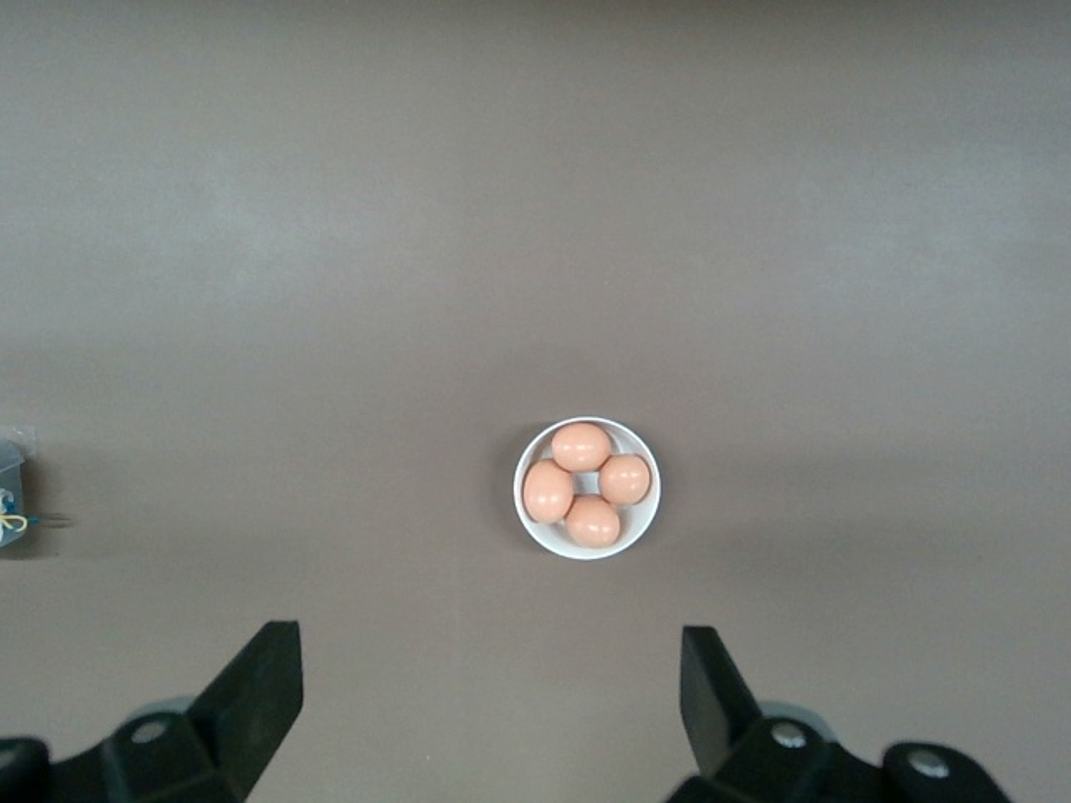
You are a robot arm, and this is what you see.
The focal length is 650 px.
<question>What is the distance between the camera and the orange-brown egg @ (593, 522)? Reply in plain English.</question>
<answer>Looks like 53.7 cm.</answer>
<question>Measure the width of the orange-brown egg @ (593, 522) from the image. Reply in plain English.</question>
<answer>Looks like 4.4 cm.</answer>
